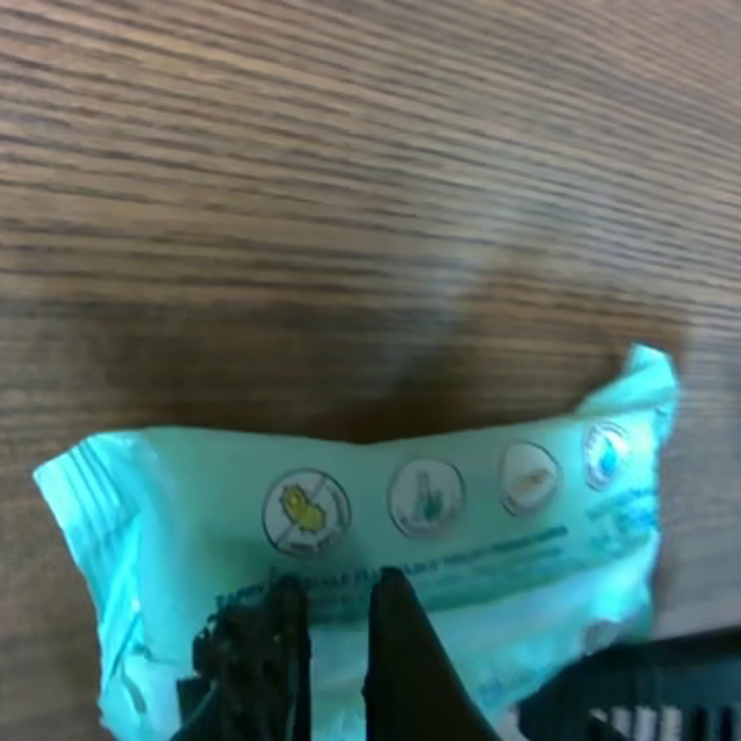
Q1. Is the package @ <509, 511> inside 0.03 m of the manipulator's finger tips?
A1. No

